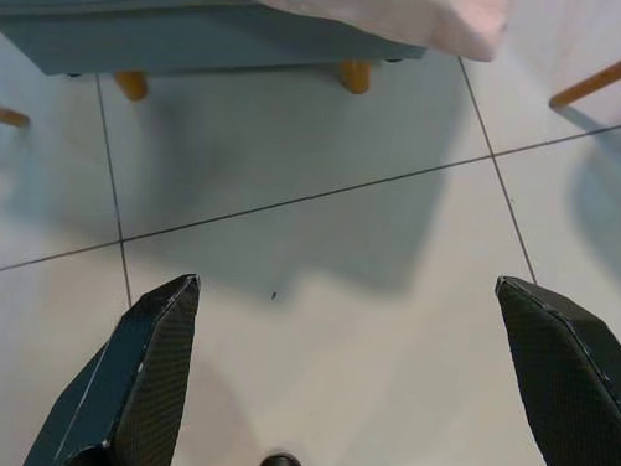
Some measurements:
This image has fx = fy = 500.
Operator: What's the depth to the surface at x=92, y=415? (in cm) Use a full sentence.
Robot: In this image, the depth of the surface at x=92, y=415 is roughly 7.0 centimeters.
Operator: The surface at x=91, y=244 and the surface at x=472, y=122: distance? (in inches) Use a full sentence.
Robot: distance from the surface at x=91, y=244 to the surface at x=472, y=122 is roughly 26.6 inches
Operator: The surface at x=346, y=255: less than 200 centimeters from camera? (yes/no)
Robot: yes
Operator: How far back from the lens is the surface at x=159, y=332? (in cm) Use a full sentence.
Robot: Measured from the camera, the surface at x=159, y=332 is 8.5 centimeters away.
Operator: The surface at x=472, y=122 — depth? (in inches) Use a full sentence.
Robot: In camera coordinates, the surface at x=472, y=122 has a depth of 34.2 inches.
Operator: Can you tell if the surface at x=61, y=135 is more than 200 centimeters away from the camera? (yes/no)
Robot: no
